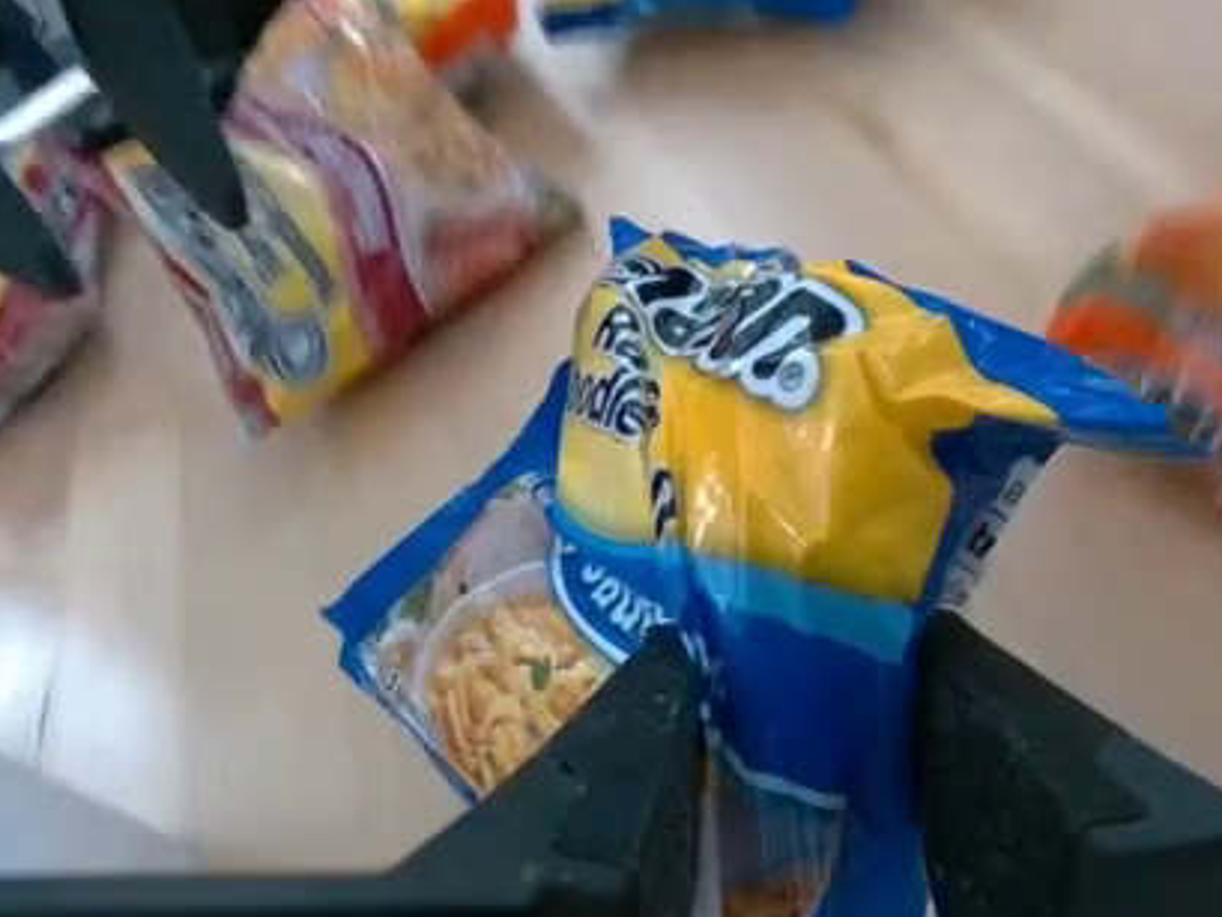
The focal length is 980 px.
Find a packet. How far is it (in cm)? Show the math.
Location: (398, 210)
Edges: (193, 310), (448, 94)
Size in pixels = sqrt((448 - 193)**2 + (310 - 94)**2) = 334 px
Real size ~ 9.9 cm
Depth = focal length * real size / size in pixels = 980 * 9.9 / 334 = 29.0 cm
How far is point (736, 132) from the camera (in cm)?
28.7
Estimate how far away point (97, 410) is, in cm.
35.4
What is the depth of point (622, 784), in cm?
6.8
